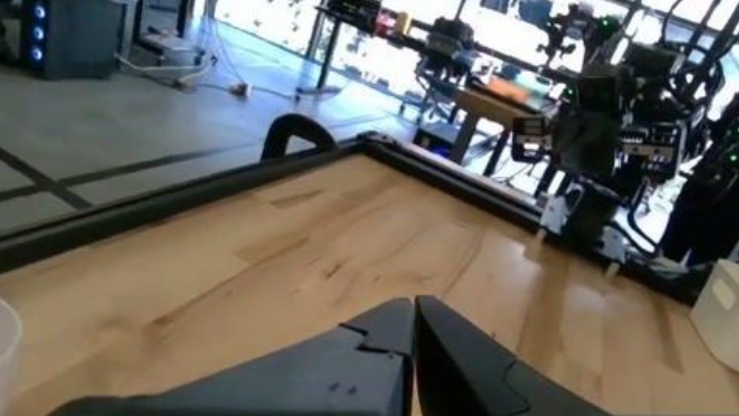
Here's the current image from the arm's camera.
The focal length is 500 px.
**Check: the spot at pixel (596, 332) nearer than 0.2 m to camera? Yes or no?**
No.

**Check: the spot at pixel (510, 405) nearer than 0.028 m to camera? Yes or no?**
No.

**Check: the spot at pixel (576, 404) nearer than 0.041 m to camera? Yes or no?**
No.

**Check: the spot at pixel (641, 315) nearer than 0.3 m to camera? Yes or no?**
No.

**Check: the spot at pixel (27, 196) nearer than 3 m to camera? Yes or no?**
Yes.

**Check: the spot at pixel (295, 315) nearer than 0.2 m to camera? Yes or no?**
No.

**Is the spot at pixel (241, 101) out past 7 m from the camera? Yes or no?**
No.

